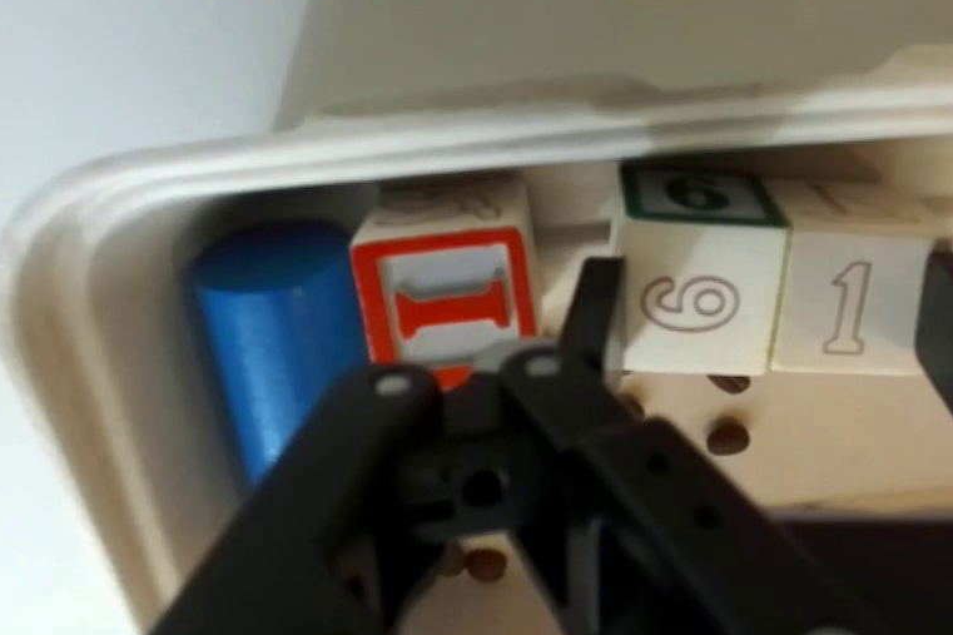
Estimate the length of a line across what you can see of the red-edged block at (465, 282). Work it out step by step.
True size ≈ 3.0 cm
Endpoints: (359, 294), (534, 275)
Size in the image = √((534 - 359)² + (294 - 275)²) = 176 px
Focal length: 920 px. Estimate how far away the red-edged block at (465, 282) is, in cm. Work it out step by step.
Distance = focal length × true size / size in the image = 920 × 3.0 / 176 = 15.7 cm
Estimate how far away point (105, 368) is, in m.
0.16
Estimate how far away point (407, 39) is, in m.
0.18
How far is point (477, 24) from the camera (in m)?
0.18
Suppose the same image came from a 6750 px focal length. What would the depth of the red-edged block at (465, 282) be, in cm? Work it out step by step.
Distance = focal length × true size / size in the image = 6750 × 3.0 / 176 = 115.1 cm
